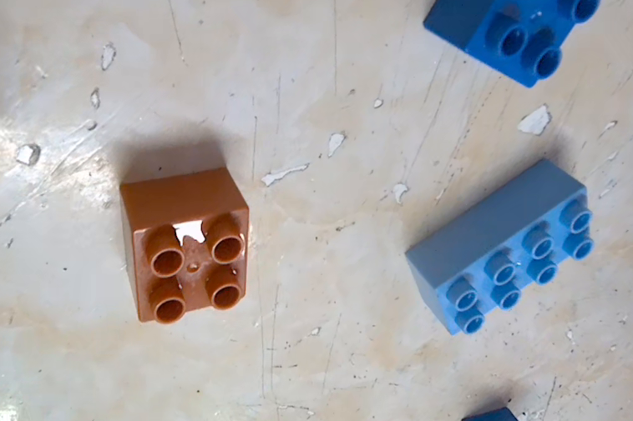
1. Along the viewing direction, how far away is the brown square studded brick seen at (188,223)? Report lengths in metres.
0.143
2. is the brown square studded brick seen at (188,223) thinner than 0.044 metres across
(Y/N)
Y
